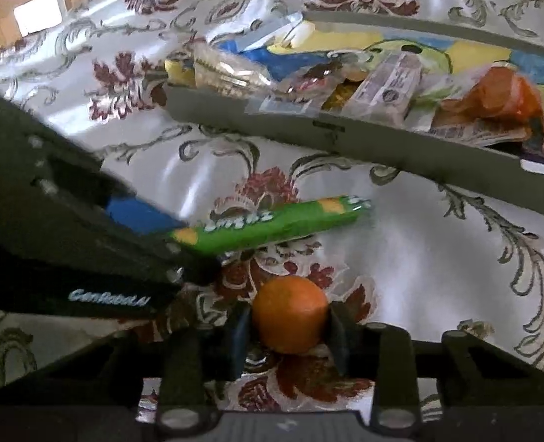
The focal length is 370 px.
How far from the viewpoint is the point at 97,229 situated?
111 millimetres

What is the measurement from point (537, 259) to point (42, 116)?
39.8 centimetres

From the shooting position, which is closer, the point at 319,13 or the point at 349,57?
the point at 349,57

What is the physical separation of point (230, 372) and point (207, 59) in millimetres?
257

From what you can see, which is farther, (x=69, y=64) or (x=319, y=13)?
(x=319, y=13)

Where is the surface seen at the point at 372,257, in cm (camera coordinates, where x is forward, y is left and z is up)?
(19.1, -5.3, -2.0)

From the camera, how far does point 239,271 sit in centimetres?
19.8

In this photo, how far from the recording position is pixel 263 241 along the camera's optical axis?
19.2 centimetres

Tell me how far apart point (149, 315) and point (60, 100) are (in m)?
0.30

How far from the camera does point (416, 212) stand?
19.7 centimetres

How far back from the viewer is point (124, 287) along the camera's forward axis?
10.6 cm

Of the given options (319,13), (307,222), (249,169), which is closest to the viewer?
(307,222)

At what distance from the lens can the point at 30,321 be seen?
0.532 ft

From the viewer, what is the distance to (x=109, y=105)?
31.3cm

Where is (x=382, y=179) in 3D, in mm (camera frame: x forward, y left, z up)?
(218, -67, 26)

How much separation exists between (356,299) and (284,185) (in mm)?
89

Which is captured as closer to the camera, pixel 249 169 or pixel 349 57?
pixel 249 169

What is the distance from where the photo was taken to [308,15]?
436mm

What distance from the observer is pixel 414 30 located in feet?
1.25

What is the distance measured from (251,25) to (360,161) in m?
0.33

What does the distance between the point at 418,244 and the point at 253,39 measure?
1.038ft

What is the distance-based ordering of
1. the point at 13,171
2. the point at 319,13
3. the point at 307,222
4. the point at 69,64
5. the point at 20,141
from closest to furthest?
the point at 13,171
the point at 20,141
the point at 307,222
the point at 69,64
the point at 319,13

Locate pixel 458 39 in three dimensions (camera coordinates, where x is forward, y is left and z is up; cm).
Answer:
(35.1, -21.3, 21.1)
